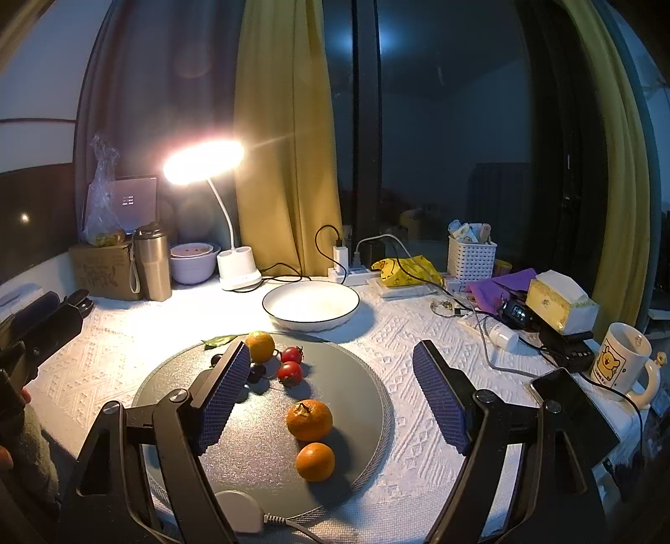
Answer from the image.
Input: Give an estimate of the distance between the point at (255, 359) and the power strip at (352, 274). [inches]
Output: Best guess: 13.3 inches.
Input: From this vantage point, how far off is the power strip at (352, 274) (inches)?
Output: That's 23.7 inches.
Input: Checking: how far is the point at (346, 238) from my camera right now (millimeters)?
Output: 683 millimeters or so.
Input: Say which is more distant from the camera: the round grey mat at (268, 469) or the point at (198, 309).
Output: That's the point at (198, 309).
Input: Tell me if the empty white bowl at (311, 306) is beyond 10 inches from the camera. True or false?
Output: true
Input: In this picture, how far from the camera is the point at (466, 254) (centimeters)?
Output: Depth: 51.3 centimeters.
